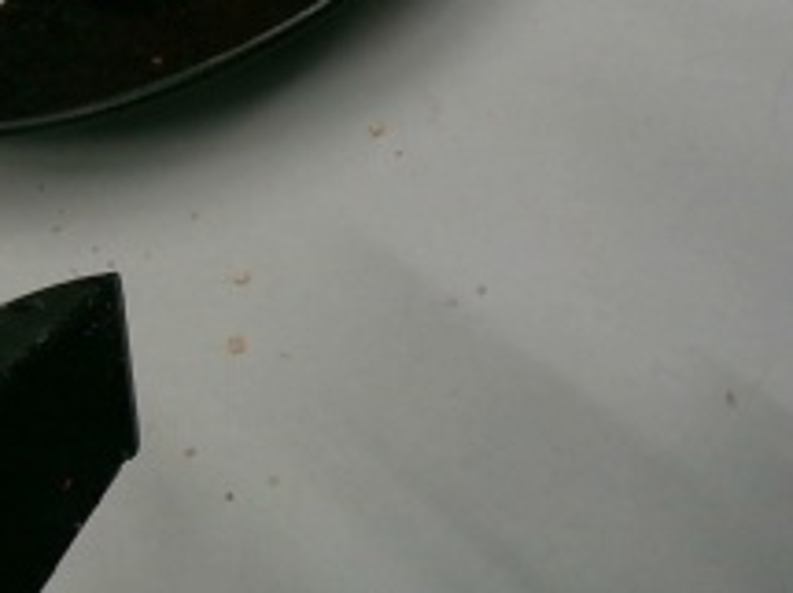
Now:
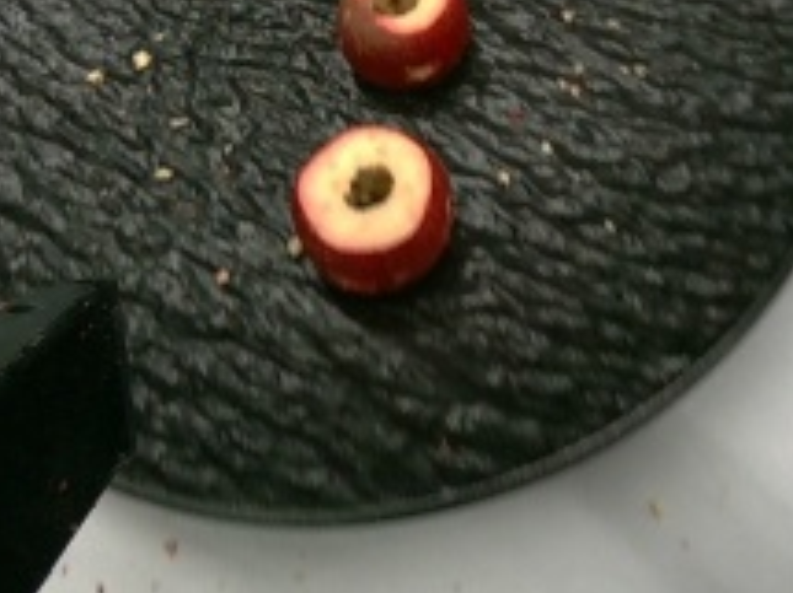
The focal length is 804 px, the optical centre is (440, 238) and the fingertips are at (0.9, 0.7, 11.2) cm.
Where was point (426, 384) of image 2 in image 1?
[167, 38]
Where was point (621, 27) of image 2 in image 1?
out of view
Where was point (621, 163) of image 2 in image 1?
out of view
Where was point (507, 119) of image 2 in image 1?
out of view
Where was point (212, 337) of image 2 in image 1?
out of view
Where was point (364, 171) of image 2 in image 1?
out of view
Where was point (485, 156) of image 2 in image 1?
out of view
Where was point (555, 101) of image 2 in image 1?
out of view
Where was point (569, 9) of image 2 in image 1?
out of view
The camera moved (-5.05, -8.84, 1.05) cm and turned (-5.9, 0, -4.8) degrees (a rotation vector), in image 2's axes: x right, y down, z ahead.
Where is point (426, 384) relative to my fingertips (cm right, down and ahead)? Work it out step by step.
Same point in image 1: (167, 38)
Lens distortion: small
Without the rotation = (167, 38) rotated by (5.9, 0, 4.8) degrees = (180, -76)
Parallax in y = -76 - 384 = -460 px
Pixels from centre = -76 - 238 = -314 px
Depth = (focal length * move down - pixels from centre * move ahead) / parallax = (804 * (-8.84) - (-314) * 1.05) / (-460) = (-7107.36 - (-329.7)) / (-460) = -6777.66 / (-460) = 14.7 cm
Right of the camera = (x - centre x) * depth / focal length = (426 - 440) * 14.7 / 804 = -0.3 cm
Down from the camera = (y - centre y) * depth / focal length = (384 - 238) * 14.7 / 804 = 2.7 cm
From the fingertips = (right, down, depth) - fingertips = (-0.3, 2.7, 14.7) - (0.9, 0.7, 11.2) = (-1.2, 2.0, 3.5) cm
Between the fingers? no
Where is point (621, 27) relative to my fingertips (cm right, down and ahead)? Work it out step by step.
Same point in image 1: out of view, so can't triangulate
Depth: about 17.6 cm
Right of the camera = (x - centre x) * depth / focal length = (621 - 440) * 17.6 / 804 = 4.0 cm
Down from the camera = (y - centre y) * depth / focal length = (27 - 238) * 17.6 / 804 = -4.6 cm
From the fingertips = (right, down, depth) - fingertips = (4.0, -4.6, 17.6) - (0.9, 0.7, 11.2) = (3.1, -5.3, 6.4) cm
Between the fingers? no
